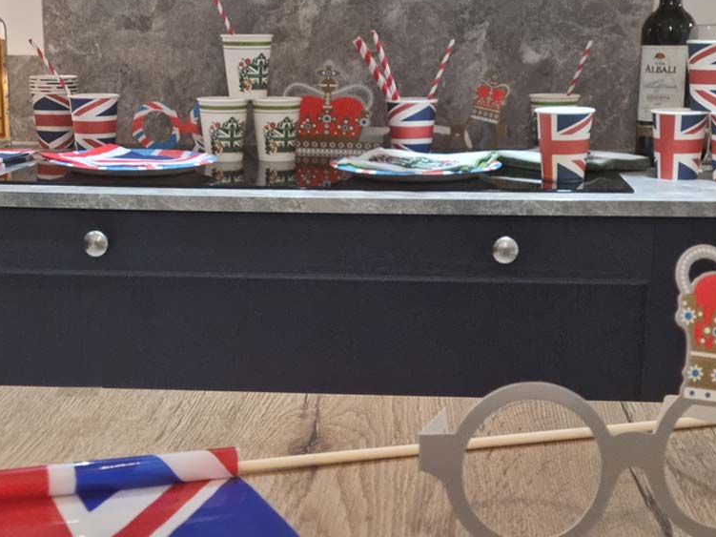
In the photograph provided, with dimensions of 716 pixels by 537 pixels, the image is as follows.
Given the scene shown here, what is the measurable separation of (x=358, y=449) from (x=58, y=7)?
182 centimetres

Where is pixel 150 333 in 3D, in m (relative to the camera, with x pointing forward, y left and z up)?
(1.89, 0.33, -0.10)

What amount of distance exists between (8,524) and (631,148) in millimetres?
1918

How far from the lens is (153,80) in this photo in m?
2.44

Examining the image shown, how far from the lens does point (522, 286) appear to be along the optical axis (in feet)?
6.07

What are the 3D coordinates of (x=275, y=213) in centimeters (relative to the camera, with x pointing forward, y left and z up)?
(183, 13, 8)

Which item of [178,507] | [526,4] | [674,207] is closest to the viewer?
[178,507]

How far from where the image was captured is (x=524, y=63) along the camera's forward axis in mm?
2388

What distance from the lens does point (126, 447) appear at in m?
0.82

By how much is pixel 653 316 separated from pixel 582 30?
29.5 inches

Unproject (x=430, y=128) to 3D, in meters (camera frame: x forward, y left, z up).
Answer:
(2.16, -0.13, 0.25)

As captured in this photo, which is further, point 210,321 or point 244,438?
point 210,321

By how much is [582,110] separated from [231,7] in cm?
83

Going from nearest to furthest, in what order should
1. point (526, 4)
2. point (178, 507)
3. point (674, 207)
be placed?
point (178, 507)
point (674, 207)
point (526, 4)

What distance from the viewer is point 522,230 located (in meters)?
1.83

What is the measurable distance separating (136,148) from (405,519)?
1548 millimetres

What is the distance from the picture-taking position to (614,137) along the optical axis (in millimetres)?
2416

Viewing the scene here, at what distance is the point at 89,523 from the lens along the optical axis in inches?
27.4

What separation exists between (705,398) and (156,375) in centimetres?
128

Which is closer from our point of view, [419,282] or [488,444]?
[488,444]

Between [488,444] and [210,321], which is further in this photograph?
[210,321]

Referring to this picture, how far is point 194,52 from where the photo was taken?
95.6 inches

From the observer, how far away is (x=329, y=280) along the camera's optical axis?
1.86 meters
